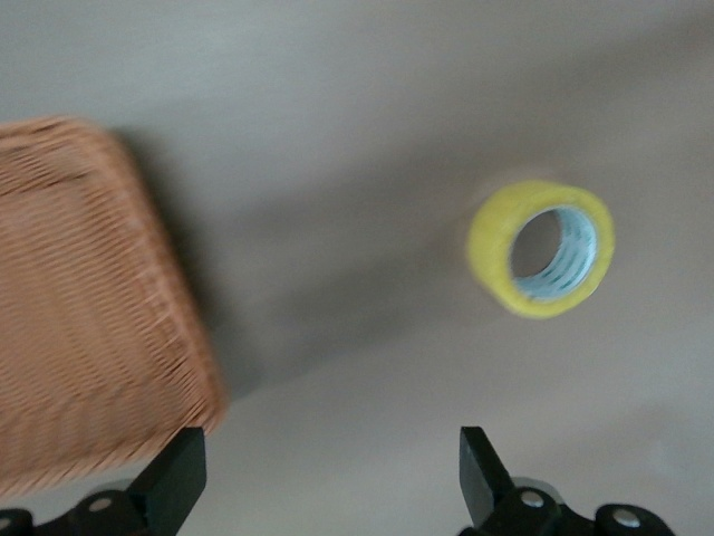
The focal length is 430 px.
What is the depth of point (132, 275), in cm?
34.0
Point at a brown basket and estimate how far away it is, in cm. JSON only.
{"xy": [107, 367], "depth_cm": 36.1}
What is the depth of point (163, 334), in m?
0.351
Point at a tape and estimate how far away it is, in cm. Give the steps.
Location: (543, 295)
Opposite edges: (469, 235), (609, 264)
Size in the image = sqrt((609 - 469)^2 + (264 - 235)^2) = 143 px
Real size ≈ 11.4 cm
Depth = focal length * real size / size in the image = 430 * 11.4 / 143 = 34.3 cm
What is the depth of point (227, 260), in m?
0.345
